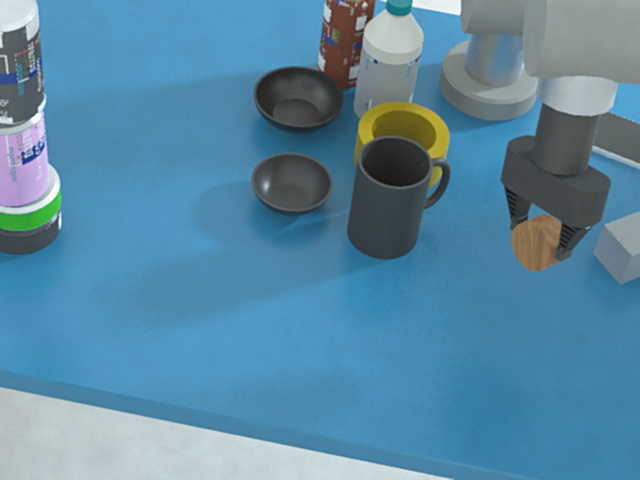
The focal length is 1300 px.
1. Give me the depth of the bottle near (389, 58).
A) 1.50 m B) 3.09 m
A
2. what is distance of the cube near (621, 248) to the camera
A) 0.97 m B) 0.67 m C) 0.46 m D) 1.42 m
D
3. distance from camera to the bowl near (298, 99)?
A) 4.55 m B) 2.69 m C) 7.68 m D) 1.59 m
D
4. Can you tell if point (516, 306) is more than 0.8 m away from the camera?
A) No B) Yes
B
